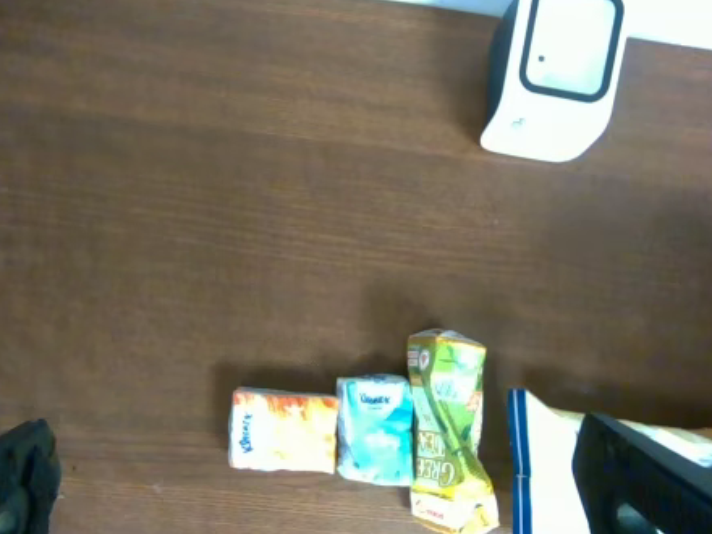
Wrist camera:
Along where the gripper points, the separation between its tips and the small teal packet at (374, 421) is 8.3 inches.
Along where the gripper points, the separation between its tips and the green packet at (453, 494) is 6.8 inches.
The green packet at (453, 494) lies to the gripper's right.
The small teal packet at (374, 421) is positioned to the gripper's right.
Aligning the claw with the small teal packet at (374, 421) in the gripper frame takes 1.5 inches to the right and 7.5 inches down.
